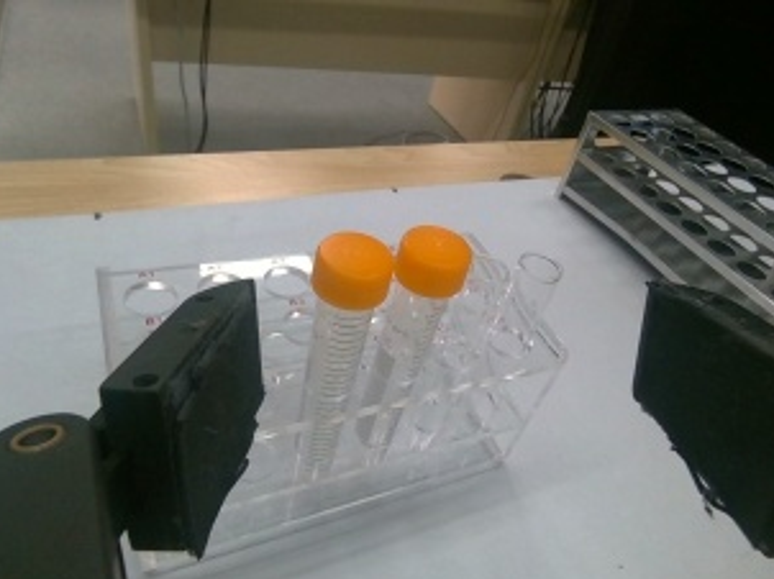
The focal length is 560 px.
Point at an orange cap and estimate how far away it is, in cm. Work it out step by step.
Location: (352, 267)
Edges: (314, 263), (392, 279)
Size in pixels = sqrt((392 - 314)^2 + (279 - 263)^2) = 80 px
Physical size ≈ 2.0 cm
Depth = focal length * physical size / size in pixels = 560 * 2.0 / 80 = 14.0 cm
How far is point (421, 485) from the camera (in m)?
0.237
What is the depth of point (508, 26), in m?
1.630
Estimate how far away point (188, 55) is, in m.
1.345
